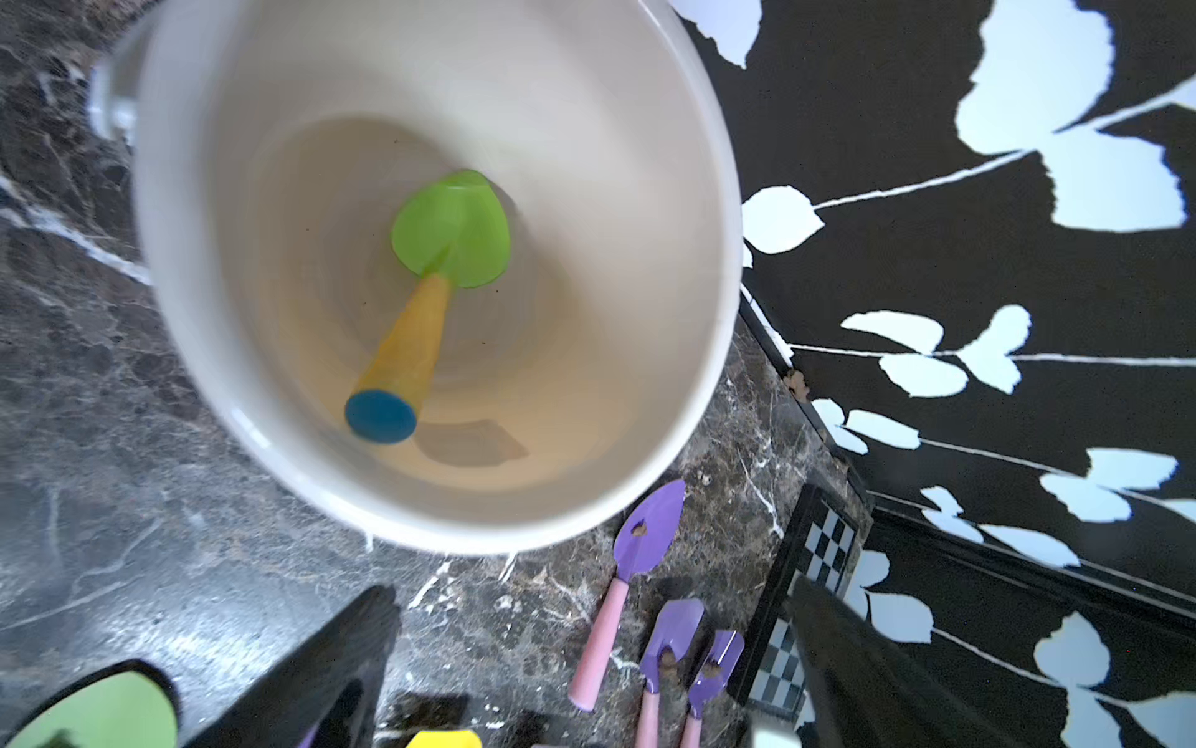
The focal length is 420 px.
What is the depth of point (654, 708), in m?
0.450
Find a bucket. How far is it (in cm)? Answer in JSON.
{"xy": [615, 194], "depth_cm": 22.5}
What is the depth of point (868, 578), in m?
0.766
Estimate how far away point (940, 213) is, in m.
0.322
